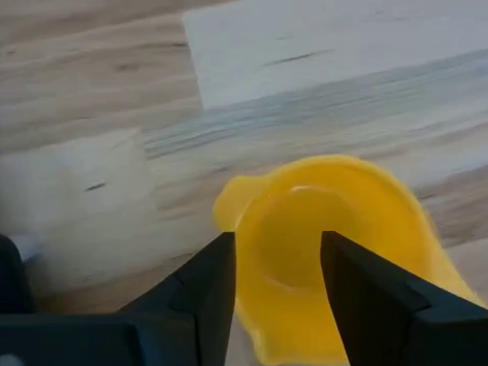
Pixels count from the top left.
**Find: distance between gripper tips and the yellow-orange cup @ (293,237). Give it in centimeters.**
Approx. 3.2 centimetres.

